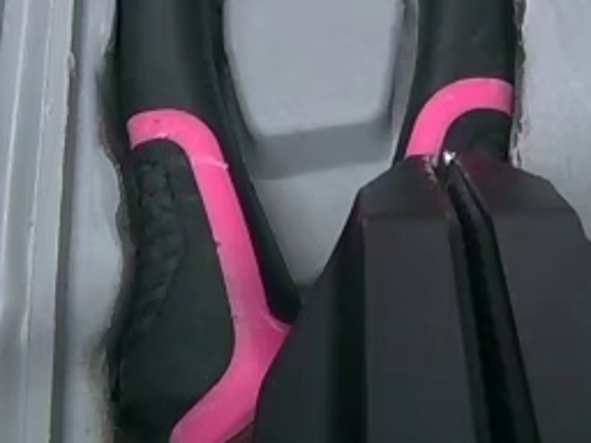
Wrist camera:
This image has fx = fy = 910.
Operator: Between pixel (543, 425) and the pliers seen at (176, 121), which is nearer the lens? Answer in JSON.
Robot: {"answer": "pixel (543, 425)"}
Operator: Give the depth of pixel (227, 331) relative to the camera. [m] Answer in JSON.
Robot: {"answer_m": 0.109}
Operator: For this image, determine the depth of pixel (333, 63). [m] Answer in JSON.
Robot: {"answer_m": 0.132}
